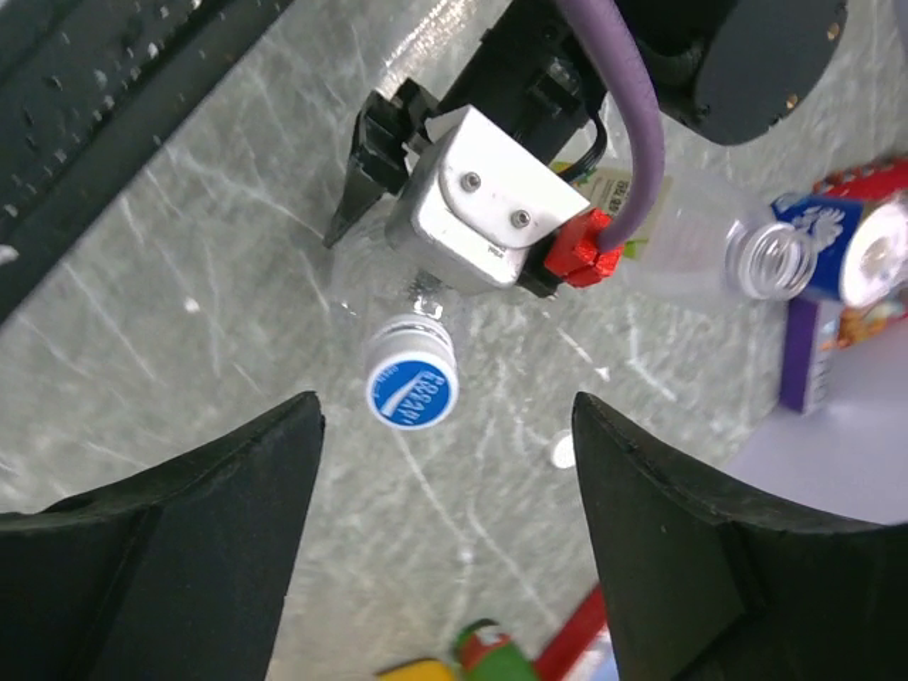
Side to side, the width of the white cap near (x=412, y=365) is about 2.7 centimeters.
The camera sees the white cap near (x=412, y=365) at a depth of 17.0 centimeters.
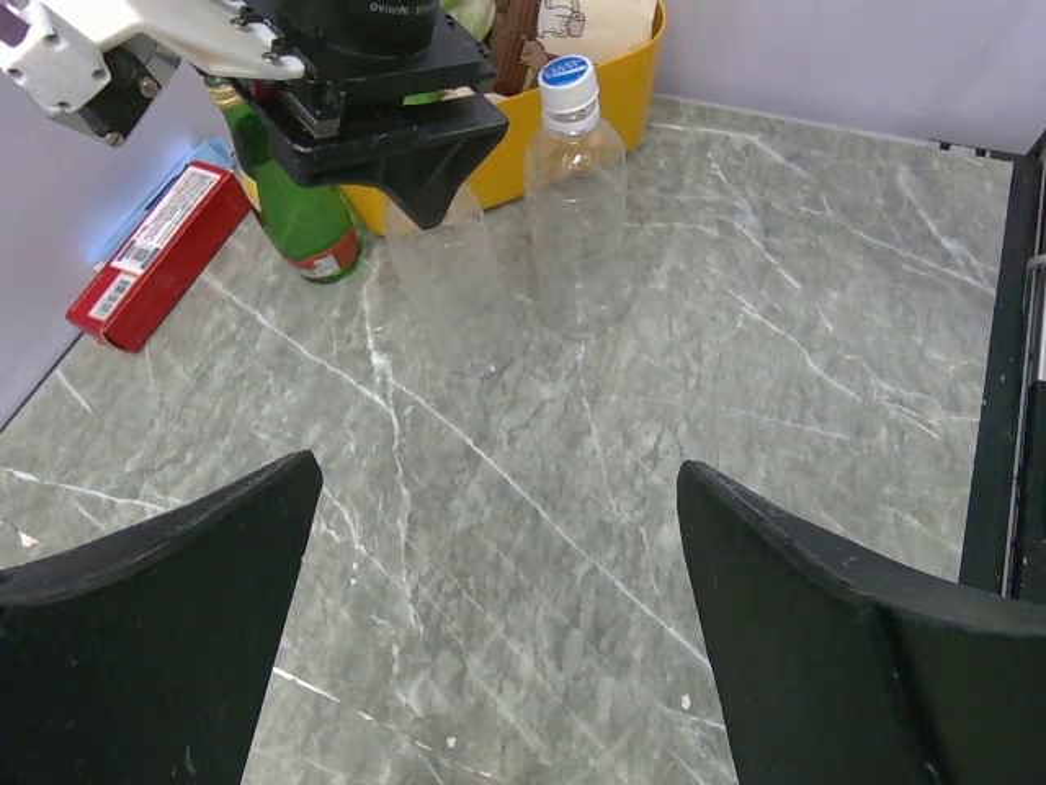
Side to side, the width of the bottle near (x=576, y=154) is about 6.1 centimeters.
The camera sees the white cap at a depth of 32.7 centimeters.
